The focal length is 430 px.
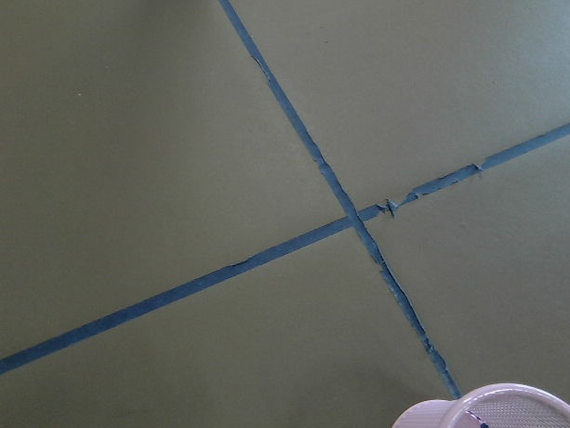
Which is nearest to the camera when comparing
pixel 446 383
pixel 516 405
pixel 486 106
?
pixel 516 405

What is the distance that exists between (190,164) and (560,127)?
1.143ft

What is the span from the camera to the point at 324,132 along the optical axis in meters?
0.395

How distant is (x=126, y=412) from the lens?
0.289 metres

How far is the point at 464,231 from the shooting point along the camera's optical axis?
0.359 m

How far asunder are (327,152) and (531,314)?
20.8cm

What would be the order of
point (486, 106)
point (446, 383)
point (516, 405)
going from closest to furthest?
point (516, 405), point (446, 383), point (486, 106)

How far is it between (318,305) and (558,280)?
194 millimetres

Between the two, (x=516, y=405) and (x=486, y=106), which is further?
(x=486, y=106)

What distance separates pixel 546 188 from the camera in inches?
15.01

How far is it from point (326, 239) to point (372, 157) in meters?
0.091

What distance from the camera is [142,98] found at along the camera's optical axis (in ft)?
1.318

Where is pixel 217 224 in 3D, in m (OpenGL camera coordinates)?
(-0.055, -0.009, -0.351)

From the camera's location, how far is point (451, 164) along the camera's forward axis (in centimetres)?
38.7

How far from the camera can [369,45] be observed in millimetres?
446

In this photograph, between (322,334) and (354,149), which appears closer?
(322,334)

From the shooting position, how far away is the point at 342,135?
0.395 meters

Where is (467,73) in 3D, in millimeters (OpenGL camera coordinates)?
(183, 141, -436)

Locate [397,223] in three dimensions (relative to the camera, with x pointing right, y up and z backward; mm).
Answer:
(93, -8, -359)

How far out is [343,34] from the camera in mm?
450

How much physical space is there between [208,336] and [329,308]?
92 millimetres

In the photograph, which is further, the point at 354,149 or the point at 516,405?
the point at 354,149

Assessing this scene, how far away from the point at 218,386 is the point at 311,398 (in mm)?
66
